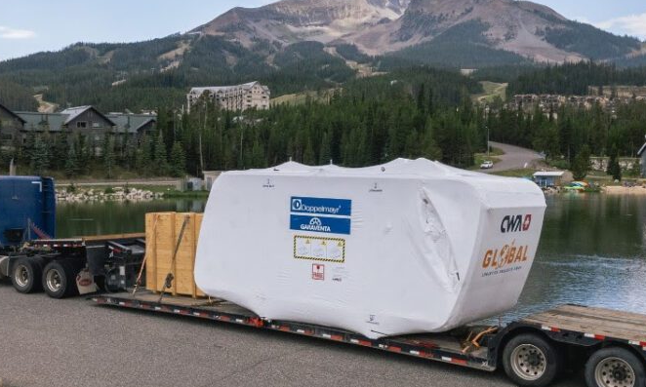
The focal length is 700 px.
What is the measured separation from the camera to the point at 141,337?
1521 centimetres

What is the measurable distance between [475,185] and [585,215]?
69839 mm

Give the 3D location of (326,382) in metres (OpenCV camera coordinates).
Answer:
(0.06, 3.20, 12.10)

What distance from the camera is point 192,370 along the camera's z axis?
42.1 ft

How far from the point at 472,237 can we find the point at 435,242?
70 centimetres

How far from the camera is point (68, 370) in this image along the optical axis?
12.9 metres

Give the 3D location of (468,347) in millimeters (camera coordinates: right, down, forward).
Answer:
(2594, 2732, 12622)

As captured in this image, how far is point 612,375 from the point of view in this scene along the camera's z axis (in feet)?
36.2

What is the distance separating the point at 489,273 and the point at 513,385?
1955 millimetres

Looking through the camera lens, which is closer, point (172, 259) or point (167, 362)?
point (167, 362)

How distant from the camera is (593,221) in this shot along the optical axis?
69557mm

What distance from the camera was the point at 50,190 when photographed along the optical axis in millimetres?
24015

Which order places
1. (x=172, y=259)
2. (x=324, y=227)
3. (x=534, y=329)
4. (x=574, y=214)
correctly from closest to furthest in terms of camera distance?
(x=534, y=329) < (x=324, y=227) < (x=172, y=259) < (x=574, y=214)

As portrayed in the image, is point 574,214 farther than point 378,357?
Yes

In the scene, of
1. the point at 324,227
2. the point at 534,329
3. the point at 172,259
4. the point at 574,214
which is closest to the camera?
the point at 534,329

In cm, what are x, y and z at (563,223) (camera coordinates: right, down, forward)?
(2290, 287, 6687)

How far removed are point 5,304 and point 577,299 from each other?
72.3ft

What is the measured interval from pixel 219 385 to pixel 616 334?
21.3 ft

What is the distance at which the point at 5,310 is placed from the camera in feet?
59.5

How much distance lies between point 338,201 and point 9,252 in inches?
538

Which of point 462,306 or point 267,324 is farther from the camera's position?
point 267,324

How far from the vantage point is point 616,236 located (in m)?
56.8

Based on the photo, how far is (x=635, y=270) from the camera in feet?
129
